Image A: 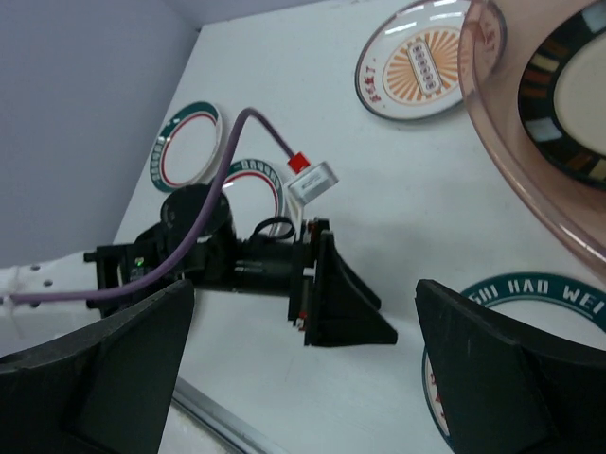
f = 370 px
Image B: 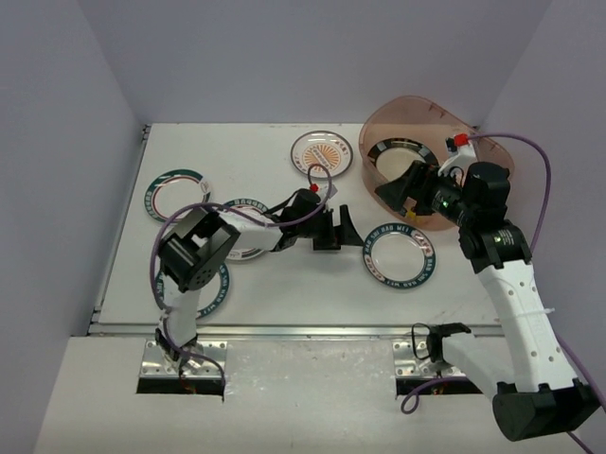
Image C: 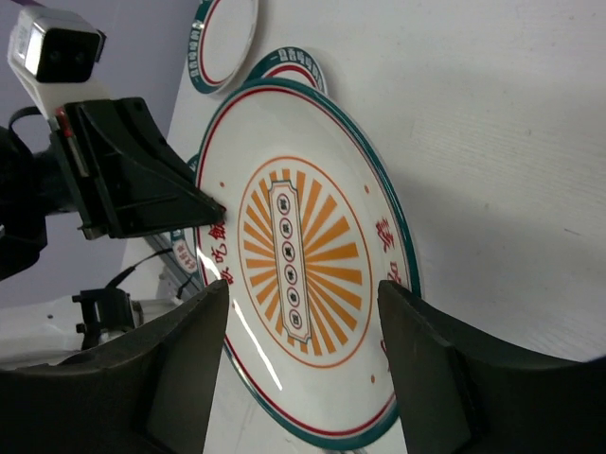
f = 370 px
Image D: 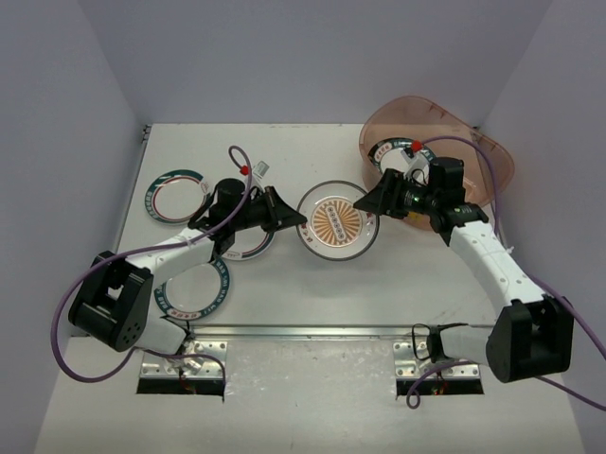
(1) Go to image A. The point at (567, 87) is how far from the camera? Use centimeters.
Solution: about 37.2 centimeters
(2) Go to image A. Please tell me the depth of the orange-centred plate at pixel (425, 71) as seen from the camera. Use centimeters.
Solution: about 50.6 centimeters
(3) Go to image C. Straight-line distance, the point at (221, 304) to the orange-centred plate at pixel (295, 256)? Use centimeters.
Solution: about 7.2 centimeters
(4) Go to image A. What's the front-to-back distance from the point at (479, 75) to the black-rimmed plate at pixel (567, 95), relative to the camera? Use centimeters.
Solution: about 6.1 centimeters
